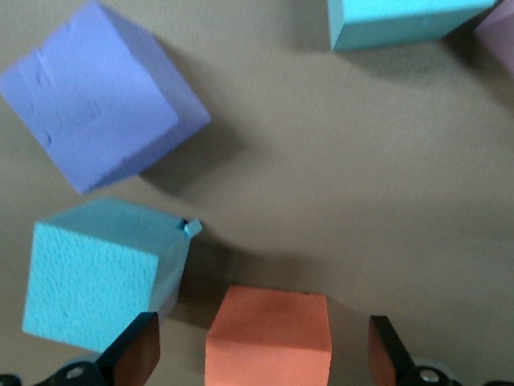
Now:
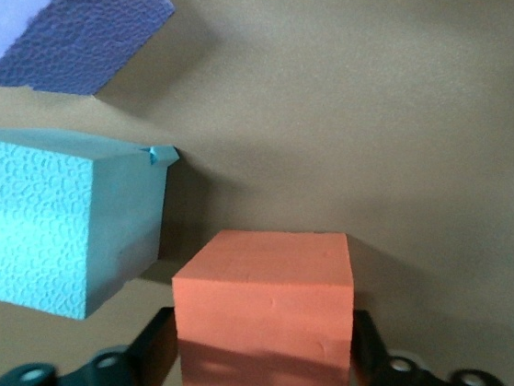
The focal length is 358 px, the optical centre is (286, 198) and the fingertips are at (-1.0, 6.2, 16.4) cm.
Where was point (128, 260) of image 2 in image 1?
[163, 311]
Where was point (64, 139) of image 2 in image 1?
[121, 219]
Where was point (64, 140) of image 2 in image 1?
[122, 221]
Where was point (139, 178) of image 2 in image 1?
[177, 252]
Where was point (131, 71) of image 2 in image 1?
[169, 159]
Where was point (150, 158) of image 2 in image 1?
[184, 236]
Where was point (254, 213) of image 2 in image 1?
[257, 272]
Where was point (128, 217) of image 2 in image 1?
[167, 281]
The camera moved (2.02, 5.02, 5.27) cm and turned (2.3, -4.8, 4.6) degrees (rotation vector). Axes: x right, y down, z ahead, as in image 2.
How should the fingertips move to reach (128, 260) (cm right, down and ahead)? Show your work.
In image 1: (163, 311)
Lens distortion: small
Corrected for the turn = (163, 311) rotated by (-2.3, 4.8, -4.6) degrees = (204, 332)
Parallax in x = 204 - 128 = 76 px
Pixels from centre = 204 - 286 = -82 px
Depth = (focal length · move right - pixels from centre · move ahead) / parallax = (358 · 2.02 - (-82) · 5.27) / 76 = (723.16 - (-432.14)) / 76 = 1155.3 / 76 = 15.2 cm
Right of the camera = (x - centre x) · depth / focal length = (128 - 286) · 15.2 / 358 = -6.7 cm
Down from the camera = (y - centre y) · depth / focal length = (260 - 198) · 15.2 / 358 = 2.6 cm
From the fingertips = (right, down, depth) - fingertips = (-6.7, 2.6, 15.2) - (-1.0, 6.2, 16.4) = (-5.7, -3.6, -1.2) cm
Would closing now pinch that exact spot? no
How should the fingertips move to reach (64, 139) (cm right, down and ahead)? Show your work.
In image 1: (121, 219)
Lens distortion: small
Corrected for the turn = (121, 219) rotated by (-2.3, 4.8, -4.6) degrees = (158, 244)
Parallax in y = 244 - 139 = 105 px
Pixels from centre = 244 - 198 = 46 px
Depth = (focal length · move down - pixels from centre · move ahead) / parallax = (358 · 5.02 - 46 · 5.27) / 105 = (1797.16 - 242.42) / 105 = 1554.74 / 105 = 14.8 cm
Right of the camera ≈ -9.3 cm
Down from the camera ≈ -2.5 cm
From the fingertips = (right, down, depth) - fingertips = (-9.3, -2.5, 14.8) - (-1.0, 6.2, 16.4) = (-8.3, -8.7, -1.6) cm
Would closing now pinch that exact spot? no
